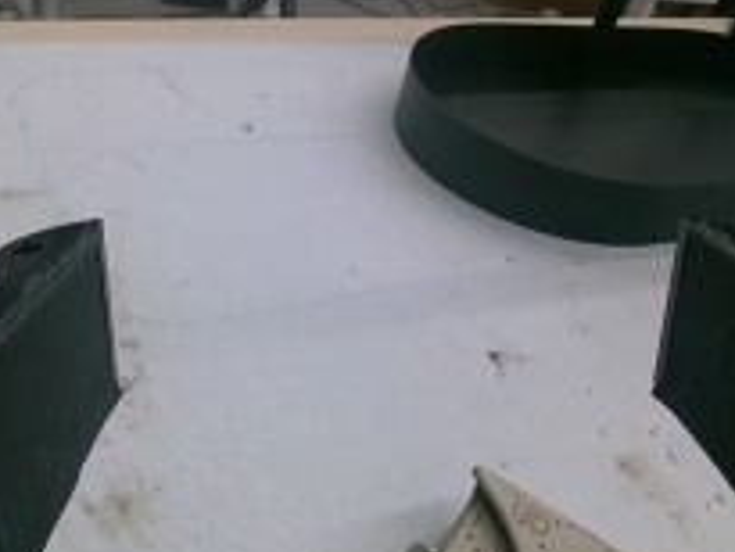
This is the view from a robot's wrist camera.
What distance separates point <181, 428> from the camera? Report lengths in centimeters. 21 centimeters
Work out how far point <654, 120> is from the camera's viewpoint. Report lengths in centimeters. 44 centimeters
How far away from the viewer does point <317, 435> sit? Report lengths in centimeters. 22 centimeters
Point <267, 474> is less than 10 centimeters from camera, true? no
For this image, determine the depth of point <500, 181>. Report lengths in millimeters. 317 millimeters
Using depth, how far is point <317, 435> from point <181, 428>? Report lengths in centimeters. 4 centimeters
